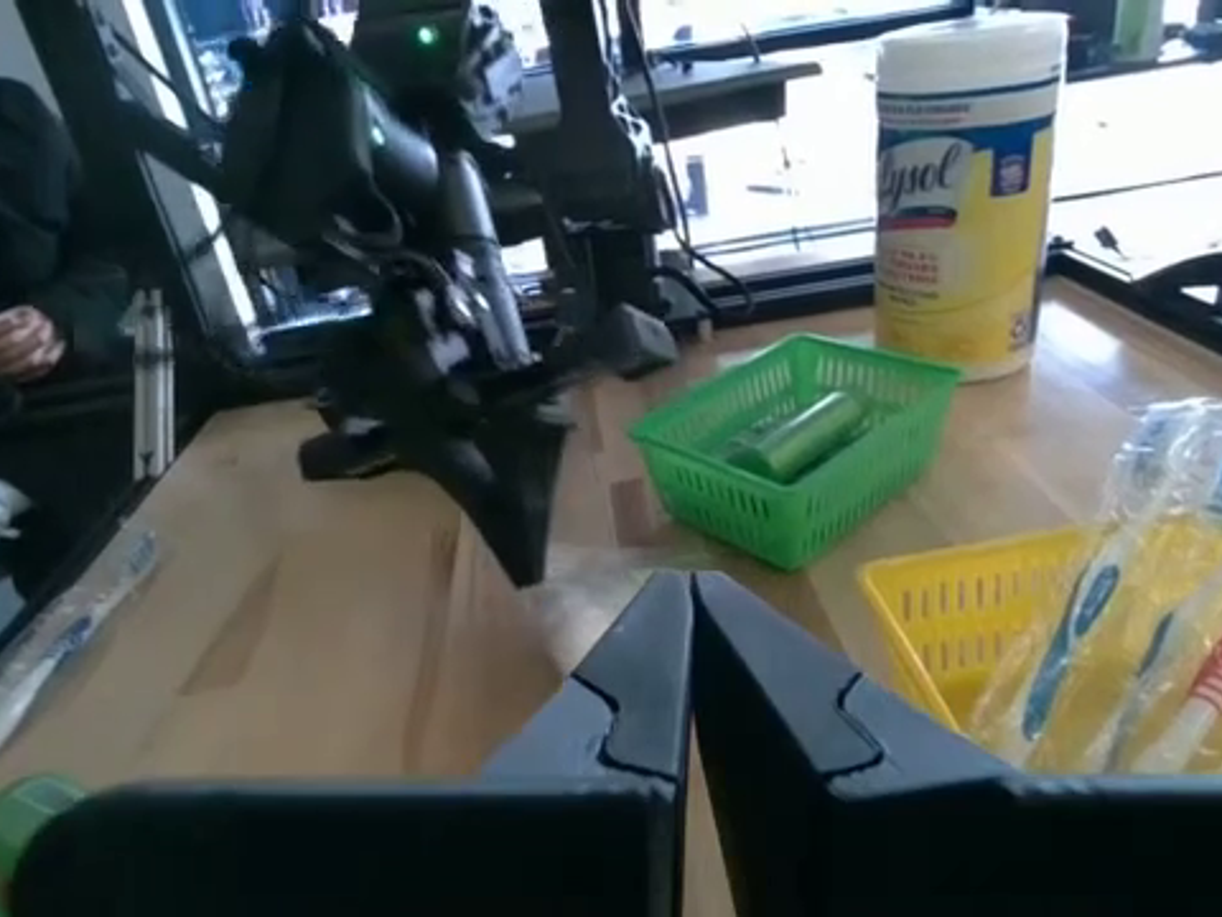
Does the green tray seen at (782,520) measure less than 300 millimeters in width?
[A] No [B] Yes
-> [B]
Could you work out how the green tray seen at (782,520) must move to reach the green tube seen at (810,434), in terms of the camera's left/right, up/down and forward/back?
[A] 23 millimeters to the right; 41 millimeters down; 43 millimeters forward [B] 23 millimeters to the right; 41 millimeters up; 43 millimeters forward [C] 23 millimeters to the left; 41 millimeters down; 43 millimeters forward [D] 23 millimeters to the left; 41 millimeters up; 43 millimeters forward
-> [B]
